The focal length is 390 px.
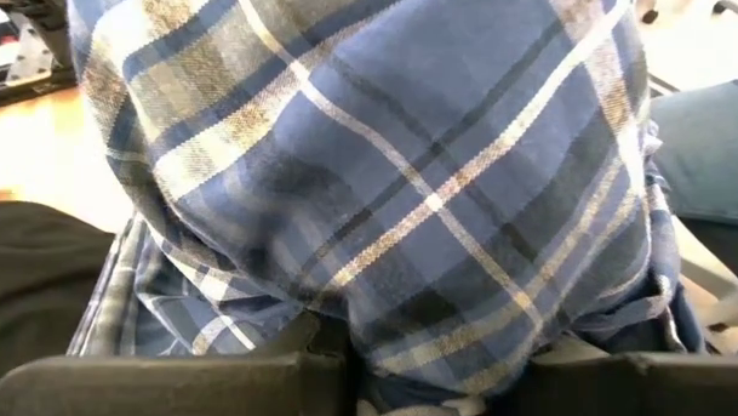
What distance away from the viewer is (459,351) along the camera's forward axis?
6.2 cm

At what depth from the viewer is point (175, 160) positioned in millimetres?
65

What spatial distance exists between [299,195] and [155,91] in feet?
0.09

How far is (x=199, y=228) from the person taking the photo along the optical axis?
2.65 inches

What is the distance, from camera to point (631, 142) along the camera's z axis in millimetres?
64

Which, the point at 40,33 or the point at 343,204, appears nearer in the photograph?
the point at 343,204

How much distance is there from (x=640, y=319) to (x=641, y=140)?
3.8 centimetres

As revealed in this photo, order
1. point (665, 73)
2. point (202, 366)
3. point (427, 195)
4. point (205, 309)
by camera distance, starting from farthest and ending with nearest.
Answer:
point (665, 73)
point (205, 309)
point (427, 195)
point (202, 366)

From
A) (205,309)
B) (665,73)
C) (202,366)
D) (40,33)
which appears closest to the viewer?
(202,366)

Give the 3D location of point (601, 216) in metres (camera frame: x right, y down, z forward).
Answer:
(0.038, 0.001, 0.064)

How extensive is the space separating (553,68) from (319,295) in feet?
0.17

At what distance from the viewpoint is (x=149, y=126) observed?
6.4cm

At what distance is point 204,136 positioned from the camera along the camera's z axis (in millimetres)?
63

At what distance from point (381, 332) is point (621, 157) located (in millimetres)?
48

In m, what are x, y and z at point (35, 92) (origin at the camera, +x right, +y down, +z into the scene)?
(-0.423, -0.146, 0.493)

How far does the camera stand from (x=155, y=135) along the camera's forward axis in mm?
65

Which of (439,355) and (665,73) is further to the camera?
(665,73)

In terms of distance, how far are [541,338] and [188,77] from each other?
6.9 centimetres

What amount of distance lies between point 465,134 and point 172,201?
5.0cm

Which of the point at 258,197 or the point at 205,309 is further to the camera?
the point at 205,309

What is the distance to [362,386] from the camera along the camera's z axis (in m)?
0.07

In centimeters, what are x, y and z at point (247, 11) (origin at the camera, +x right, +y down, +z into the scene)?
(-1.8, -2.8, 5.7)

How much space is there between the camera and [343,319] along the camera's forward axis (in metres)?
0.07
